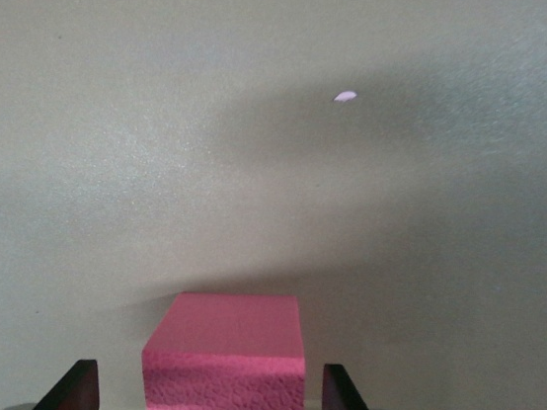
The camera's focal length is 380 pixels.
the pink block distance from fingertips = 3.4 cm
